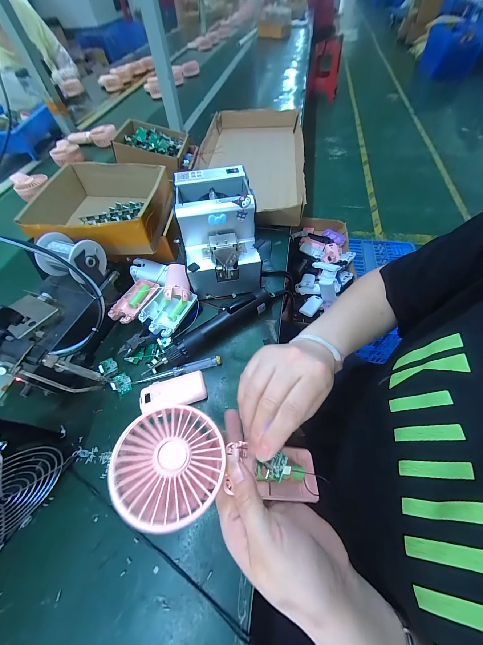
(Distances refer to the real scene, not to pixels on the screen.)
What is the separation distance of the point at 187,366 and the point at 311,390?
0.732 ft

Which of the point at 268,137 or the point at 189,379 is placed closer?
the point at 189,379

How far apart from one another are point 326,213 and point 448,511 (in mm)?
1871

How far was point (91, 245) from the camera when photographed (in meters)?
0.346

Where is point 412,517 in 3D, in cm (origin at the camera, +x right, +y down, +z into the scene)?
(13.0, 14.8, 17.9)

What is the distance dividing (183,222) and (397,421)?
372 millimetres

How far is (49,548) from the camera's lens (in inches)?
10.58

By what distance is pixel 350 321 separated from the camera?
318mm

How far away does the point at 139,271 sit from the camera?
17.13 inches

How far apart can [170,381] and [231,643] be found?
0.271 metres

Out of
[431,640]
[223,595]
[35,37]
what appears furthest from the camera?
[35,37]

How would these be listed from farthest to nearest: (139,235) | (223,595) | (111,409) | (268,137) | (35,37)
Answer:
1. (35,37)
2. (268,137)
3. (139,235)
4. (111,409)
5. (223,595)

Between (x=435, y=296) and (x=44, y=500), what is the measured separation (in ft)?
1.689

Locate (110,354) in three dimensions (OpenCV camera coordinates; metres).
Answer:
(-0.217, 0.053, 0.390)

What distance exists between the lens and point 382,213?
5.764 ft

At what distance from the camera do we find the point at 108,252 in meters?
0.408

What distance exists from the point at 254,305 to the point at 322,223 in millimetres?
780

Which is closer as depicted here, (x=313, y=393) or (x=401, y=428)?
(x=313, y=393)

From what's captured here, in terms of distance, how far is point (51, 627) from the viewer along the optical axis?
0.764 ft

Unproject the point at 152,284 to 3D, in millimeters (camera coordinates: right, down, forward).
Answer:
(-166, -72, 441)

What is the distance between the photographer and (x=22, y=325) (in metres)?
0.314

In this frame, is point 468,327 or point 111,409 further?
point 111,409

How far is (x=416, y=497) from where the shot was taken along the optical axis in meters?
0.184
